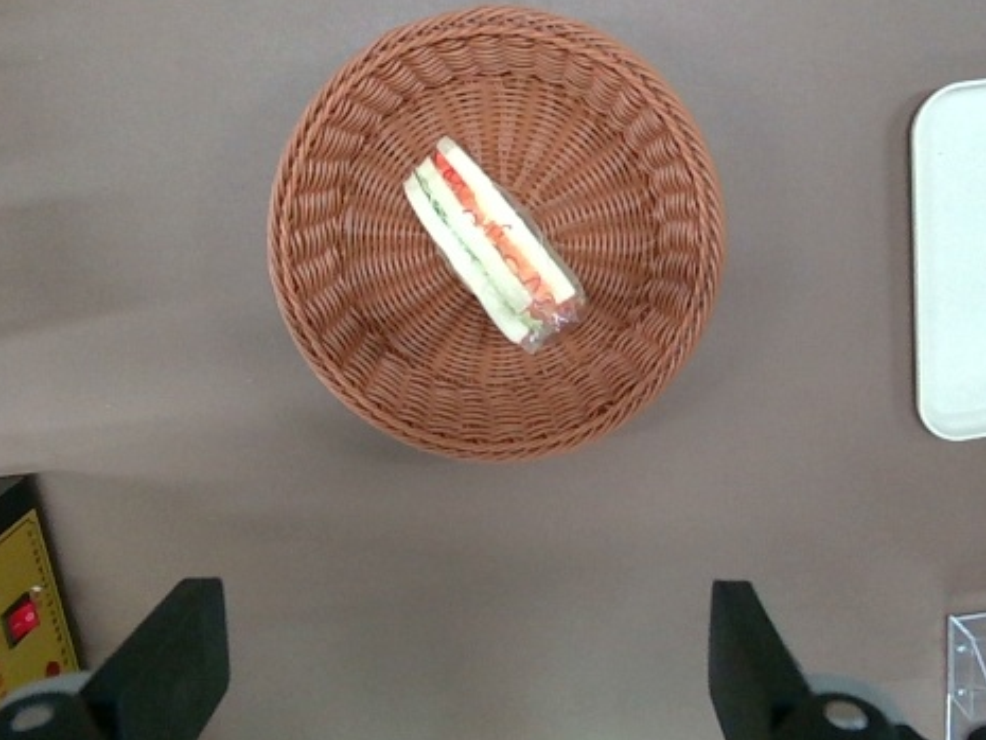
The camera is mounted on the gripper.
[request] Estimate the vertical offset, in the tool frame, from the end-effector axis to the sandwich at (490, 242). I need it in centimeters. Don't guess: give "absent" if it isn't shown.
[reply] Up 4.9cm.
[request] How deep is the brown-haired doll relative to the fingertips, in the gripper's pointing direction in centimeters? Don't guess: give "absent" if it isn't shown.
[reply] absent
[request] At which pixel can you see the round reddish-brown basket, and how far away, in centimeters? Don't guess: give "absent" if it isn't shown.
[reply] (342, 321), 56.2cm
